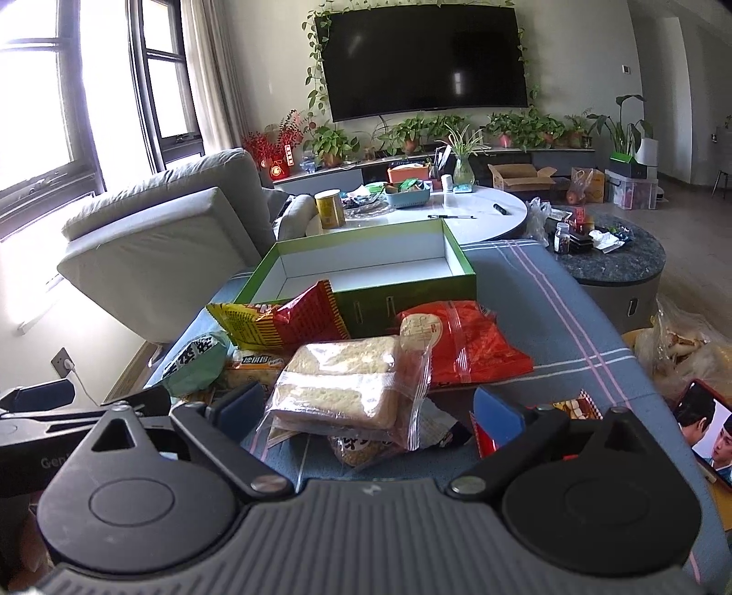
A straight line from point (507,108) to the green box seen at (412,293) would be 2.711m long.
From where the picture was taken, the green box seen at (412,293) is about 0.351m away.
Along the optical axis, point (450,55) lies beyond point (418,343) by 1.766m.
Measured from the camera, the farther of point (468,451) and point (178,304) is point (178,304).
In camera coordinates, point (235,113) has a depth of 2.150m.
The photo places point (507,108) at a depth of 2.270m.
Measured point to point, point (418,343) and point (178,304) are 0.751m apart.
